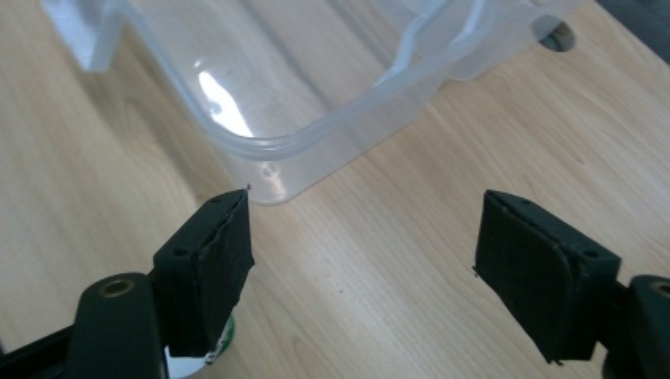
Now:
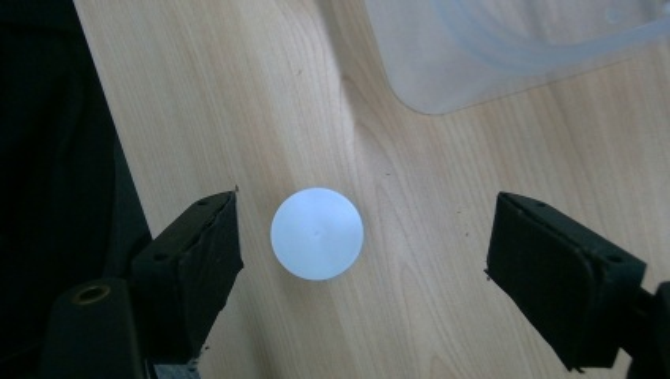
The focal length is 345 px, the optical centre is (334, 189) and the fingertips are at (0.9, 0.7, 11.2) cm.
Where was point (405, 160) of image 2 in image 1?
[267, 246]
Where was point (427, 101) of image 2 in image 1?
[272, 195]
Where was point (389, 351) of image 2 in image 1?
out of view
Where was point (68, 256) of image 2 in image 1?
out of view
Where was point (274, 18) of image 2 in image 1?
[128, 169]
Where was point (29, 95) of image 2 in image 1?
out of view
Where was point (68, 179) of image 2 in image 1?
out of view
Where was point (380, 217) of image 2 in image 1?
[260, 304]
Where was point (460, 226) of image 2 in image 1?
[333, 286]
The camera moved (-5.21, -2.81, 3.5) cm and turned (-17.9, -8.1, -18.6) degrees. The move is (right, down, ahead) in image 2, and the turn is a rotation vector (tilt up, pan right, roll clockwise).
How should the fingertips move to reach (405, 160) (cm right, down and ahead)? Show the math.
Same point in image 1: (267, 246)
Lens distortion: small
Without the rotation = (267, 246) rotated by (17.9, 8.1, 18.6) degrees = (319, 123)
Shift in x = 319 - 405 = -86 px
Pixels from centre = 319 - 334 = -15 px
Depth = (focal length * move right - pixels from centre * move ahead) / shift = (345 * (-5.21) - (-15) * 3.5) / (-86) = (-1797.45 - (-52.5)) / (-86) = -1744.95 / (-86) = 20.3 cm
Right of the camera = (x - centre x) * depth / focal length = (405 - 334) * 20.3 / 345 = 4.2 cm
Down from the camera = (y - centre y) * depth / focal length = (160 - 189) * 20.3 / 345 = -1.7 cm
From the fingertips = (right, down, depth) - fingertips = (4.2, -1.7, 20.3) - (0.9, 0.7, 11.2) = (3.3, -2.4, 9.1) cm
Would the fingertips close on that exact spot? no
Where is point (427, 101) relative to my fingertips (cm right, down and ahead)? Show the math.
Same point in image 1: (272, 195)
Lens distortion: small
Without the rotation = (272, 195) rotated by (17.9, 8.1, 18.6) degrees = (338, 73)
Shift in x = 338 - 427 = -89 px
Pixels from centre = 338 - 334 = 4 px
Depth = (focal length * move right - pixels from centre * move ahead) / shift = (345 * (-5.21) - 4 * 3.5) / (-89) = (-1797.45 - 14) / (-89) = -1811.45 / (-89) = 20.4 cm
Right of the camera = (x - centre x) * depth / focal length = (427 - 334) * 20.4 / 345 = 5.5 cm
Down from the camera = (y - centre y) * depth / focal length = (101 - 189) * 20.4 / 345 = -5.2 cm
From the fingertips = (right, down, depth) - fingertips = (5.5, -5.2, 20.4) - (0.9, 0.7, 11.2) = (4.6, -5.9, 9.2) cm
Would the fingertips close on that exact spot? no
